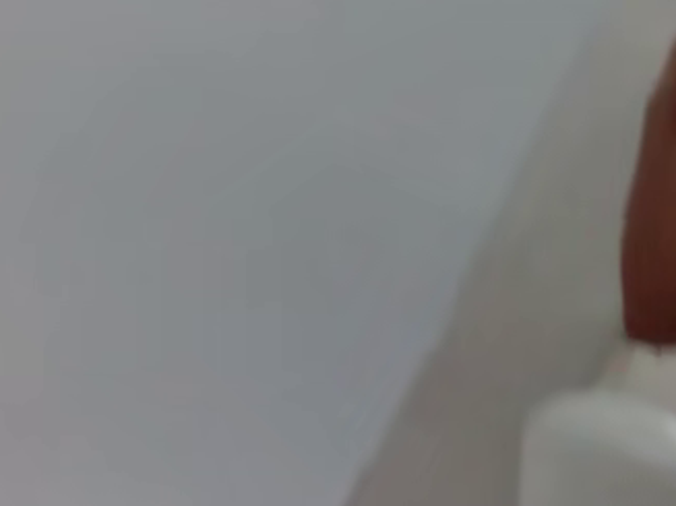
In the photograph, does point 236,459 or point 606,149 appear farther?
point 606,149

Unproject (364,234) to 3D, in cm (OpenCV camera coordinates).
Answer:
(1.6, -1.1, 75.1)

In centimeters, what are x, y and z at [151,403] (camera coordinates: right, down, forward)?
(-10.7, 8.7, 75.2)

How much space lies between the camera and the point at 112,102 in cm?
75.2

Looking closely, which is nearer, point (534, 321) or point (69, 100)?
point (69, 100)

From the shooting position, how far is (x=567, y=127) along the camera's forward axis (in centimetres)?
127.3

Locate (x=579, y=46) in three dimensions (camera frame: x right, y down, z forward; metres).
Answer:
(0.147, -0.126, 0.751)

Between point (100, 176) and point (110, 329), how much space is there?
90 millimetres

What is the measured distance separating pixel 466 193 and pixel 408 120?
0.183 ft

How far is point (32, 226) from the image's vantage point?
2.467 ft

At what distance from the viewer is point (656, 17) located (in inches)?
50.02

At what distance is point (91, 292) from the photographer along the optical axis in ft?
2.466

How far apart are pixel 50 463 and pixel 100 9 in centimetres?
26.6

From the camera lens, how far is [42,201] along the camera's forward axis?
752mm

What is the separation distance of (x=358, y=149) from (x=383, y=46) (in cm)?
6.4

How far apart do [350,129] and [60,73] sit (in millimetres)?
172

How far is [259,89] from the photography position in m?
0.751

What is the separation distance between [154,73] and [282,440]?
0.230 meters

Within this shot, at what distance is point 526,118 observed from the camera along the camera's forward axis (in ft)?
2.465

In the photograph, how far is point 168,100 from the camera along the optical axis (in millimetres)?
751
